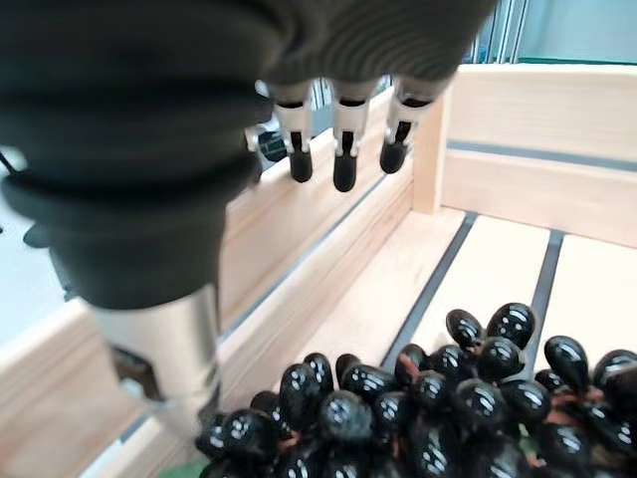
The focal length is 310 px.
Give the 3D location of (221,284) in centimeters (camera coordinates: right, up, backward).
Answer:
(-4.3, -1.5, -16.1)

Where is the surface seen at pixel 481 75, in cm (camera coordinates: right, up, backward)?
(14.9, 15.2, -26.3)

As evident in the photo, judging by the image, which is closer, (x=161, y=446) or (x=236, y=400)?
(x=161, y=446)

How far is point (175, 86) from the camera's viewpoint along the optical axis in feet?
0.142

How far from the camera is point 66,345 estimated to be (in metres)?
0.103

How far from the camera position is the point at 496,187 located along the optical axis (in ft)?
0.999

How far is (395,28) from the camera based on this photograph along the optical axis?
60 millimetres

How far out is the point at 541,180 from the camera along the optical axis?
27.8 cm

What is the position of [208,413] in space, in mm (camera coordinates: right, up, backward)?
(-28, -46, -91)

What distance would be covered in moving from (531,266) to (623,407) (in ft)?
0.587

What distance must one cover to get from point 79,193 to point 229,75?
31 millimetres

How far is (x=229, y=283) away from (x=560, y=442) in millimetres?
154

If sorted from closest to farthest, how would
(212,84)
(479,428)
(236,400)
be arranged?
(212,84)
(479,428)
(236,400)

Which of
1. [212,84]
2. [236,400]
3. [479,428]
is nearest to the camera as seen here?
[212,84]

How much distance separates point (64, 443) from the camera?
11.0cm

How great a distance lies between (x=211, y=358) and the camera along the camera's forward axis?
0.085 metres

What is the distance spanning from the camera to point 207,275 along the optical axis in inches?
2.72

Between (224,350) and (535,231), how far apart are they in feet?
0.989

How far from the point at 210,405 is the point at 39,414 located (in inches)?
2.43

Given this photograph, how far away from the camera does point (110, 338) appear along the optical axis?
0.231ft

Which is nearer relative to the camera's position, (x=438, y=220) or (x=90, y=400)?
(x=90, y=400)

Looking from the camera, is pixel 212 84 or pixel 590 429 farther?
pixel 590 429

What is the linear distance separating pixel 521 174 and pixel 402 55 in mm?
281
